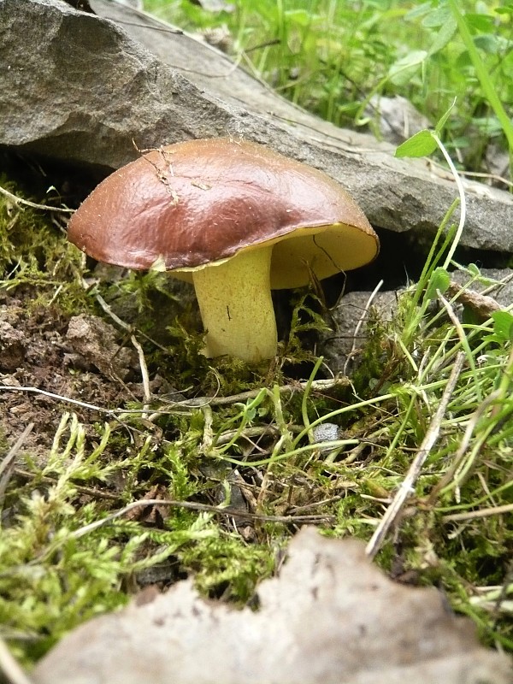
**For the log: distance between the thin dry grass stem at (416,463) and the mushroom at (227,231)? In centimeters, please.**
6 centimetres

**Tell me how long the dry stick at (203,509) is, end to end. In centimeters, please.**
5 centimetres

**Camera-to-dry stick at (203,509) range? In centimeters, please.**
15 centimetres

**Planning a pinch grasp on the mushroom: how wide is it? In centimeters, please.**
7 centimetres

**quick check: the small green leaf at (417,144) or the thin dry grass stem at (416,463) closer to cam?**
The thin dry grass stem

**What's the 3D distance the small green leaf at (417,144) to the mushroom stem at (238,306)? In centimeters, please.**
6 centimetres

